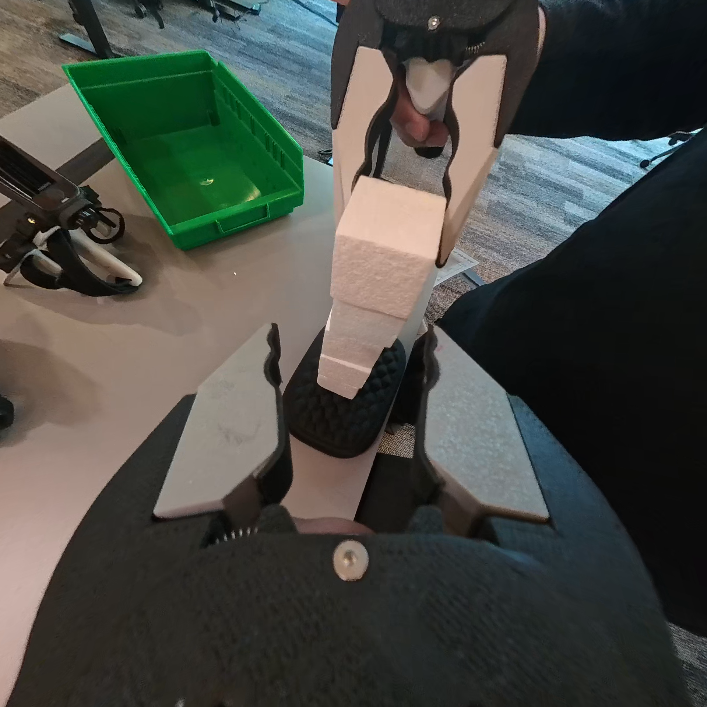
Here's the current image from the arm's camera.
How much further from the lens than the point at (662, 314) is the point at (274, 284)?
The gap is 0.249m.

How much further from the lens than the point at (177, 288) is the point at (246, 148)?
The gap is 0.117m.

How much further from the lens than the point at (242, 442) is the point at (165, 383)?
The gap is 0.280m.

